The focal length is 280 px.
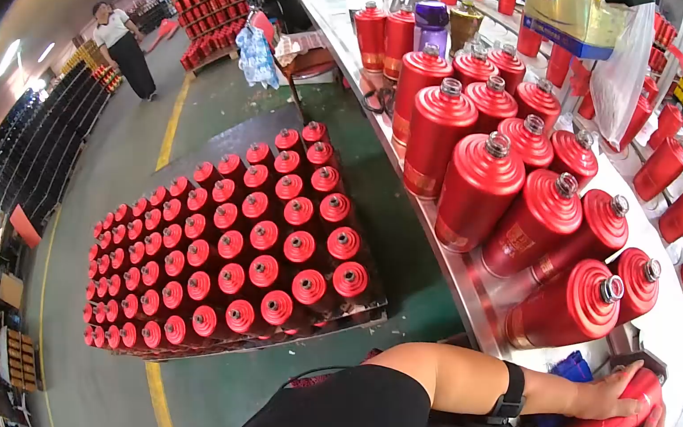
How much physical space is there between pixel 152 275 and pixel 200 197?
0.29 metres

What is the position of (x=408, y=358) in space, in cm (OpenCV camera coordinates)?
(6.3, 13.9, 23.1)

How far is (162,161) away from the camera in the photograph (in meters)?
1.59

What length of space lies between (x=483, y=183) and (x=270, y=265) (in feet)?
1.71

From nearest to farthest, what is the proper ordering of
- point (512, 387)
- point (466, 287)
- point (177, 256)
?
point (512, 387)
point (466, 287)
point (177, 256)

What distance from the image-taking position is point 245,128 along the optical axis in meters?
1.48

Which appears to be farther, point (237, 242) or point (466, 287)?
point (237, 242)

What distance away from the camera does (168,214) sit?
76.8 cm

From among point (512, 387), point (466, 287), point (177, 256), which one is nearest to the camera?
point (512, 387)

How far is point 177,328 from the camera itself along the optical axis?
0.58 m

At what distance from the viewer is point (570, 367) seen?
0.24 meters

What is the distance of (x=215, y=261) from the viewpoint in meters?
1.22

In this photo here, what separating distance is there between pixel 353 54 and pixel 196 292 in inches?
31.62

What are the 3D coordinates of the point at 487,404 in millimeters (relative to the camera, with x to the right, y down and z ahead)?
(152, 200, 206)

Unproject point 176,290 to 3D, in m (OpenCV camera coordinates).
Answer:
(-0.456, 0.199, 0.632)

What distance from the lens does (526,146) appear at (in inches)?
10.73

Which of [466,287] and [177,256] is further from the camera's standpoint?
[177,256]

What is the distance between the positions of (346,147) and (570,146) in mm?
1441

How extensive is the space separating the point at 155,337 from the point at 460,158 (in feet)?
2.68

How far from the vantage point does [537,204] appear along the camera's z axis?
0.23 m

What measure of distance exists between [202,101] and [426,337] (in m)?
2.18

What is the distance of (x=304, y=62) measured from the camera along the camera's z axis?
46.85 inches
